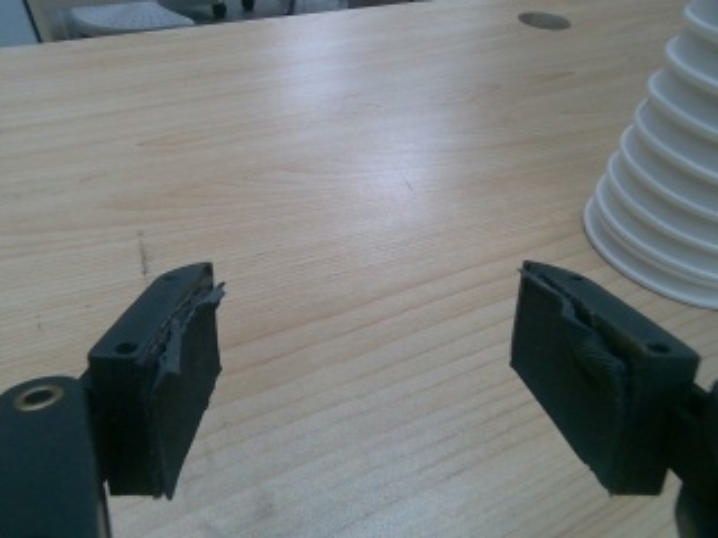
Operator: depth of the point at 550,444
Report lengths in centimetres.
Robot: 16.7 cm
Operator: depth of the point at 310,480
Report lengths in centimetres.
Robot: 14.9 cm
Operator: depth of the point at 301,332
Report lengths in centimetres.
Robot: 18.9 cm
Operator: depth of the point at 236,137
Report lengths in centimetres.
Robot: 28.8 cm
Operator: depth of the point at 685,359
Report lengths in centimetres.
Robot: 7.1 cm
